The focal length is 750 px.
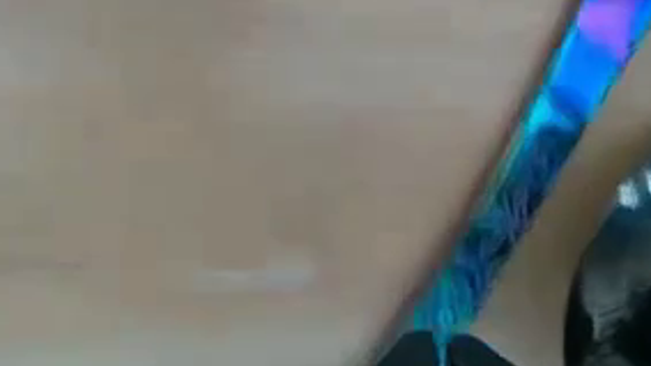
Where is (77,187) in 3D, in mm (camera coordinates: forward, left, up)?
(118, 38, -1)

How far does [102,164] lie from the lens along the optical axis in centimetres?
11.8

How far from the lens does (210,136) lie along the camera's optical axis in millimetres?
120

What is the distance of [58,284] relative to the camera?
12.0 centimetres

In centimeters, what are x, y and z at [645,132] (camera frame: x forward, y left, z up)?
(13.1, -5.7, 0.9)

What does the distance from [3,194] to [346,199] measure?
53 millimetres

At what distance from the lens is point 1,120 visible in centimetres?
11.4

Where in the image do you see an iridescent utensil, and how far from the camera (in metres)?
(608, 37), 0.127 metres

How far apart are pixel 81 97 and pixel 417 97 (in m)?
0.053

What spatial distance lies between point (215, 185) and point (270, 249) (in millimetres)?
14

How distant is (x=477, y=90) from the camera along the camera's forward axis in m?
0.127

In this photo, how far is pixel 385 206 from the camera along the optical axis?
128 mm

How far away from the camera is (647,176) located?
0.433ft

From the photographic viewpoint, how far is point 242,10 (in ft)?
0.385
